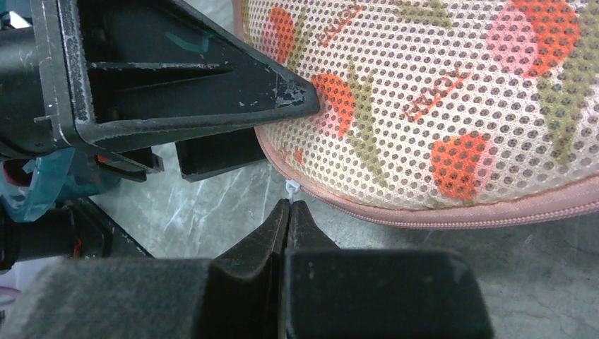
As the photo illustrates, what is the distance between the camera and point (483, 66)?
97 mm

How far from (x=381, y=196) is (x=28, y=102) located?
147 millimetres

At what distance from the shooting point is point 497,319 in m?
0.13

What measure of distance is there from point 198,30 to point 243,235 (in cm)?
15.0

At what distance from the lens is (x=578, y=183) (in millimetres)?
86

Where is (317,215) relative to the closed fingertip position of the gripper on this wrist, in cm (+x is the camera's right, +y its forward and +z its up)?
(1.3, 4.0, -1.1)

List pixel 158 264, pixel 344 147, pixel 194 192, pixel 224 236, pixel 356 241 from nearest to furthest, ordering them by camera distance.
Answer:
pixel 158 264, pixel 344 147, pixel 356 241, pixel 224 236, pixel 194 192

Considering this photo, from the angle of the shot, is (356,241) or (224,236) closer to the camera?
(356,241)

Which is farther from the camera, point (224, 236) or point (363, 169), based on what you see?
point (224, 236)

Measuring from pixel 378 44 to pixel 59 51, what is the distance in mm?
109

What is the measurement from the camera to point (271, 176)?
0.21 m

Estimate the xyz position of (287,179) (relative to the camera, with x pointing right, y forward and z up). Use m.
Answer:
(-0.008, 0.139, -0.005)

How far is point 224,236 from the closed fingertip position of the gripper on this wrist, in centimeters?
11.4

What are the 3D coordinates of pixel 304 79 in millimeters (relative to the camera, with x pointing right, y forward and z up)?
(0, 125, 36)

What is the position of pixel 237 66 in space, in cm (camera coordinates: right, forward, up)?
(-2.7, 12.2, 4.0)

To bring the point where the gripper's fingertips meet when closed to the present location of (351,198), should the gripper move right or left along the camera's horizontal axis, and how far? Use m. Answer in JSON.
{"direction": "right", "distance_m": 0.024}

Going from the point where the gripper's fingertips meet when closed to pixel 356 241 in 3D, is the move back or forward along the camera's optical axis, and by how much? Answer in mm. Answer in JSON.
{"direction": "forward", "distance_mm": 24}

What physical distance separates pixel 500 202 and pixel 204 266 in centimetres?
9.5

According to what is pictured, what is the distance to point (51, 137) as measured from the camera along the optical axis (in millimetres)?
137

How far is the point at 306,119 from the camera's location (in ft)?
0.43

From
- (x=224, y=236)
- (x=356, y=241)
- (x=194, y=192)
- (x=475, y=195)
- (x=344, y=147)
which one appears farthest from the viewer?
(x=194, y=192)

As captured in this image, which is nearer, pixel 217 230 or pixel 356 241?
pixel 356 241

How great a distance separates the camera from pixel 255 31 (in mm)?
154

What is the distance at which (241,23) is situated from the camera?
161 mm

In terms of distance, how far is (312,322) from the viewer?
29 mm

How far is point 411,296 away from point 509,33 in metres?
0.10

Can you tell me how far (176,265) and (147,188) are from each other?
32.2cm
